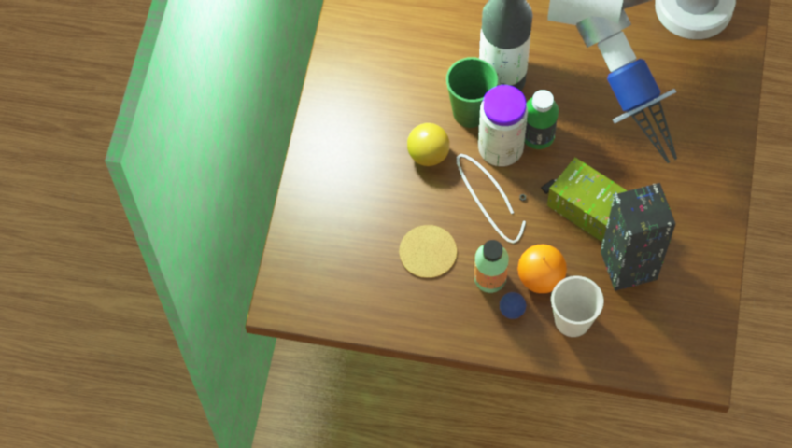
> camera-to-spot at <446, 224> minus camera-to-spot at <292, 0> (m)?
-0.44
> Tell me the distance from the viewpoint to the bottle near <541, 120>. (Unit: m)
2.42
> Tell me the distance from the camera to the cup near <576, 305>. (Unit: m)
2.38
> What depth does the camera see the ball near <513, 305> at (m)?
2.34
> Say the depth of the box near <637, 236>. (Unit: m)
2.22
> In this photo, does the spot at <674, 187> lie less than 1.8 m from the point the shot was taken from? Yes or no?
no
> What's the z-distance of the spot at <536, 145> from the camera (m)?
2.48
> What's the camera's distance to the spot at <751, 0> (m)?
2.61
